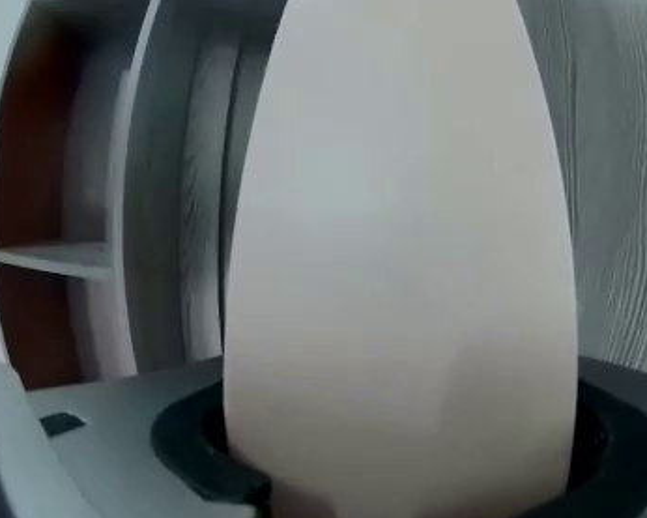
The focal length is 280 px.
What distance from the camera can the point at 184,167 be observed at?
13.44 inches

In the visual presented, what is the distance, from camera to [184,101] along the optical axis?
308mm

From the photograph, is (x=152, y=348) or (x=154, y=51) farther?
(x=152, y=348)

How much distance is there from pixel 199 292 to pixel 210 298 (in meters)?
0.016

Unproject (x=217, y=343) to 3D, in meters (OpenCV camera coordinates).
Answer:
(-0.146, 0.117, 0.397)

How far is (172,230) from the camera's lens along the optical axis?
0.342 meters

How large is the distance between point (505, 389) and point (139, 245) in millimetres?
319

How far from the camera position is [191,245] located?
36.5 cm

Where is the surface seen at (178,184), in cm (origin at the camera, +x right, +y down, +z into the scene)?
(-18.3, -8.6, 34.0)

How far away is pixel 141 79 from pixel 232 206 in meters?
0.184

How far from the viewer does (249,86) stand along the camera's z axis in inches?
13.32

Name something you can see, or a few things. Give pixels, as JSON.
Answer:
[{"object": "box", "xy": [402, 232]}]

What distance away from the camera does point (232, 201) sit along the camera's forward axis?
0.368m

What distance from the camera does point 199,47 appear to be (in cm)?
30.0

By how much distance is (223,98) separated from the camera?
1.088 feet

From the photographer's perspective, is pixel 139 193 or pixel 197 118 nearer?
pixel 139 193

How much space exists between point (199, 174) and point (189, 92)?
0.342 ft
